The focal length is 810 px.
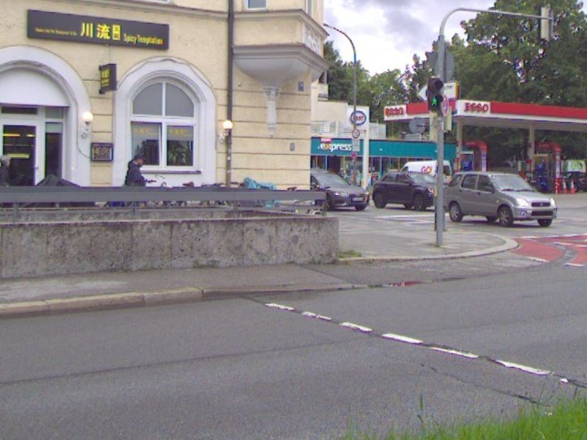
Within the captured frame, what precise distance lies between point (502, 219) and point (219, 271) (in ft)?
46.5

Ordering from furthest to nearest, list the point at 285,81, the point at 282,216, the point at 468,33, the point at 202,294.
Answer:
1. the point at 468,33
2. the point at 285,81
3. the point at 282,216
4. the point at 202,294

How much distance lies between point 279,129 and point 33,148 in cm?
655

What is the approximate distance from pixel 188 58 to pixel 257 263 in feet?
32.9

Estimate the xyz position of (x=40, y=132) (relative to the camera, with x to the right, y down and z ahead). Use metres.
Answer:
(-6.10, -2.03, 19.23)

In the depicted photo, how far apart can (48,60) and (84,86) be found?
3.34 feet

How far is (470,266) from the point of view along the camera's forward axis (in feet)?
41.5

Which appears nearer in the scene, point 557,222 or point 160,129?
point 160,129

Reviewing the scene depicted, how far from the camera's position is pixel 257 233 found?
12.3m

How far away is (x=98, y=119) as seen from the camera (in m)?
19.4

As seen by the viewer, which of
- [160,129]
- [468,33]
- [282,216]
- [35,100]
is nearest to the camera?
[282,216]

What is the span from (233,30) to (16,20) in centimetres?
556

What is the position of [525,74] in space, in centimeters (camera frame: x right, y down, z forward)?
(2100, -1265, 7267)

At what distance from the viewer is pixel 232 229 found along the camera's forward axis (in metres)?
12.1

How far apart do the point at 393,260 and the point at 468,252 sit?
75.7 inches

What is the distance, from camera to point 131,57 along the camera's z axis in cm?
1970

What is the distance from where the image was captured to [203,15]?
20.7m

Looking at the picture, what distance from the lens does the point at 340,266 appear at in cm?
1214

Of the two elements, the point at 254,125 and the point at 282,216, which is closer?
the point at 282,216

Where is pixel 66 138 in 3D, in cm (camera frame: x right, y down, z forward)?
(-543, -187, 1909)

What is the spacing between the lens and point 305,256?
503 inches

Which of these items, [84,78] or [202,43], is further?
[202,43]

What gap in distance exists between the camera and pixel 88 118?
1927 centimetres
